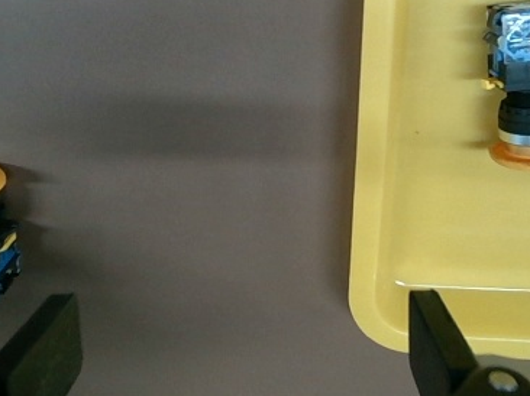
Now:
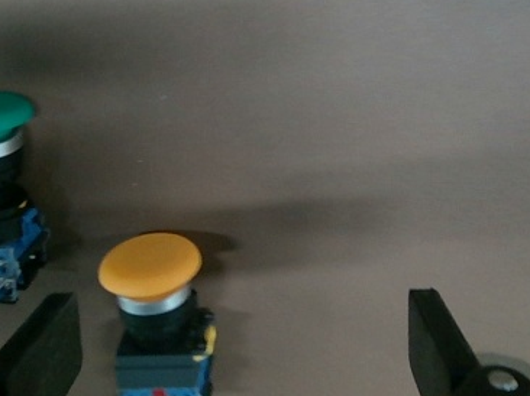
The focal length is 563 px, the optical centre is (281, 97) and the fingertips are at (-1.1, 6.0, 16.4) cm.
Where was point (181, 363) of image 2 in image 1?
out of view
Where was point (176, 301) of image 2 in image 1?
out of view
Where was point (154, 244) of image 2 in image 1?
out of view
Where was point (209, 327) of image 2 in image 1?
[12, 233]
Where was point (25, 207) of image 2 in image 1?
out of view
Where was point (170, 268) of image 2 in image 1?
out of view
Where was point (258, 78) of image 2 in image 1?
[58, 62]
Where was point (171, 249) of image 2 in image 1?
out of view
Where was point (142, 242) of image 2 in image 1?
out of view
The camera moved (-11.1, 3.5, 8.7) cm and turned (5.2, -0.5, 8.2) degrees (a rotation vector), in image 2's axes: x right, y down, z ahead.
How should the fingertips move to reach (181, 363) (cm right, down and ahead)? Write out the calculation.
In image 1: out of view, so can't triangulate
Depth ≈ 22.0 cm
Right of the camera = (x - centre x) × depth / focal length = (181 - 281) × 22.0 / 563 = -3.9 cm
Down from the camera = (y - centre y) × depth / focal length = (363 - 97) × 22.0 / 563 = 10.4 cm
From the fingertips = (right, down, depth) - fingertips = (-3.9, 10.4, 22.0) - (-1.1, 6.0, 16.4) = (-2.8, 4.4, 5.6) cm
Would closing now pinch that exact spot? no
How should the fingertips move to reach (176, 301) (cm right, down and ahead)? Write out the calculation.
In image 1: out of view, so can't triangulate
Depth ≈ 21.6 cm
Right of the camera = (x - centre x) × depth / focal length = (176 - 281) × 21.6 / 563 = -4.0 cm
Down from the camera = (y - centre y) × depth / focal length = (301 - 97) × 21.6 / 563 = 7.8 cm
From the fingertips = (right, down, depth) - fingertips = (-4.0, 7.8, 21.6) - (-1.1, 6.0, 16.4) = (-2.9, 1.8, 5.2) cm
Would closing now pinch that exact spot? no
